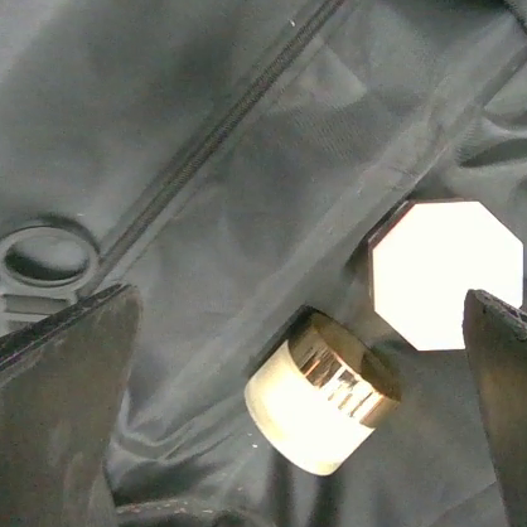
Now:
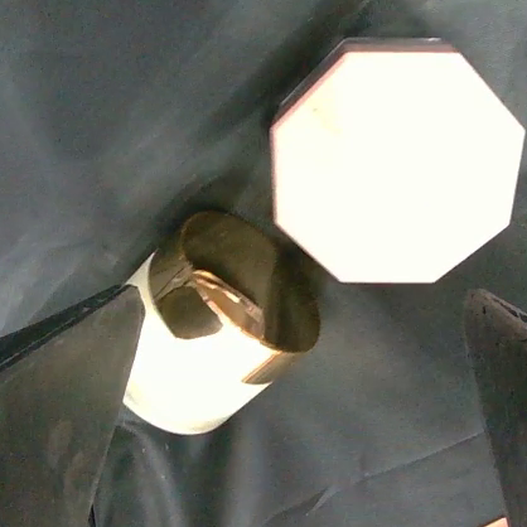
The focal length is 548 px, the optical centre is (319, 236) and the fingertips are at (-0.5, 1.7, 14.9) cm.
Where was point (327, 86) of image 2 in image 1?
[403, 222]
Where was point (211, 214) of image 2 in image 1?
[323, 317]
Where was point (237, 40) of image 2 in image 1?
[350, 204]
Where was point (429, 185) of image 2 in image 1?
[469, 280]
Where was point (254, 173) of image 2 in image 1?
[348, 293]
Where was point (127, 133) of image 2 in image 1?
[282, 260]
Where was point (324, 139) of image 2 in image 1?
[402, 256]
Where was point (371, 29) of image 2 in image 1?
[421, 195]
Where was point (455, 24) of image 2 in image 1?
[471, 189]
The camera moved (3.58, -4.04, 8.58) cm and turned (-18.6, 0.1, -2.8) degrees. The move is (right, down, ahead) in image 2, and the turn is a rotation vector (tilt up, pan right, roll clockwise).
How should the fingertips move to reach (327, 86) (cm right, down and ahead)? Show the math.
In image 1: (403, 222)
Lens distortion: small
Corrected for the turn = (403, 222) rotated by (18.6, -0.1, 2.8) degrees = (412, 40)
Disparity in x = 412 - 327 = 85 px
Pixels from centre = 412 - 319 = 93 px
Depth = (focal length × move right - pixels from centre × move ahead) / disparity = (548 × 3.58 - 93 × 8.58) / 85 = (1961.84 - 797.94) / 85 = 1163.9 / 85 = 13.7 cm
Right of the camera = (x - centre x) × depth / focal length = (327 - 319) × 13.7 / 548 = 0.2 cm
Down from the camera = (y - centre y) × depth / focal length = (86 - 236) × 13.7 / 548 = -3.8 cm
Offset = (right, down, depth) - fingertips = (0.2, -3.8, 13.7) - (-0.5, 1.7, 14.9) = (0.7, -5.5, -1.2) cm
Between the fingers? no
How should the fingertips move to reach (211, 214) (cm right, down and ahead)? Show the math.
In image 1: (323, 317)
Lens distortion: small
Corrected for the turn = (323, 317) rotated by (18.6, -0.1, 2.8) degrees = (322, 138)
Disparity in x = 322 - 211 = 111 px
Pixels from centre = 322 - 319 = 3 px
Depth = (focal length × move right - pixels from centre × move ahead) / disparity = (548 × 3.58 - 3 × 8.58) / 111 = (1961.84 - 25.74) / 111 = 1936.1 / 111 = 17.4 cm
Right of the camera = (x - centre x) × depth / focal length = (211 - 319) × 17.4 / 548 = -3.4 cm
Down from the camera = (y - centre y) × depth / focal length = (214 - 236) × 17.4 / 548 = -0.7 cm
Offset = (right, down, depth) - fingertips = (-3.4, -0.7, 17.4) - (-0.5, 1.7, 14.9) = (-2.9, -2.4, 2.5) cm
Between the fingers? no
